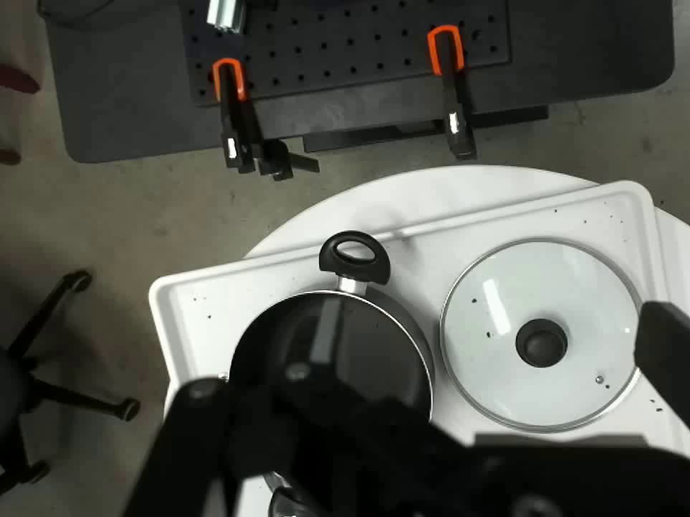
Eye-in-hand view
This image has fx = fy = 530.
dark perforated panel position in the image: column 354, row 50
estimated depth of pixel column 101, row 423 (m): 1.8
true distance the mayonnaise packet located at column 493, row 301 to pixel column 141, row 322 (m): No mayonnaise packet in view.
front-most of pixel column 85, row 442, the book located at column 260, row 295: Can't see any book.
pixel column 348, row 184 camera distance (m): 1.5
